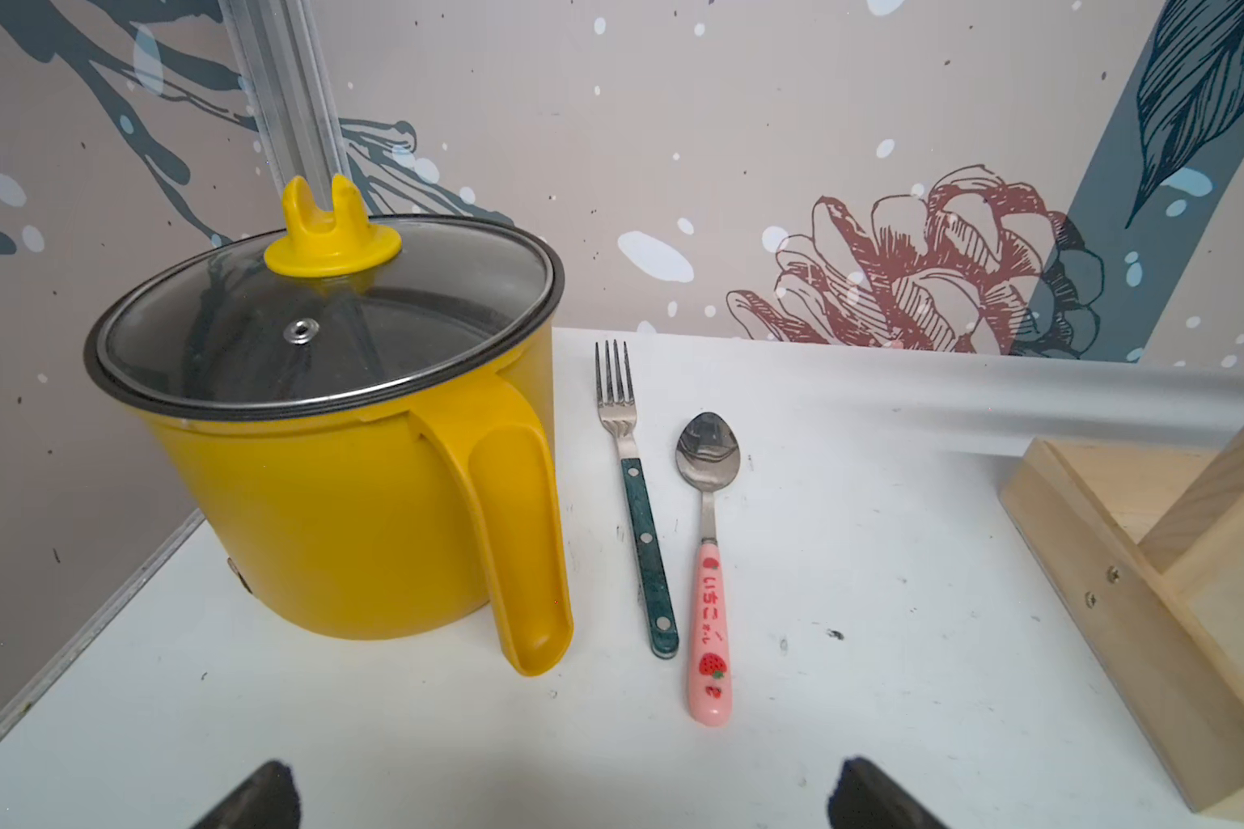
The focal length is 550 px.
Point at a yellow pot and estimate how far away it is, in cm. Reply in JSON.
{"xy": [378, 500], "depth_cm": 17.3}
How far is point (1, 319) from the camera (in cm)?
25.7
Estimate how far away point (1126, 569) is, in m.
0.212
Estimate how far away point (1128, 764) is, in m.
0.192
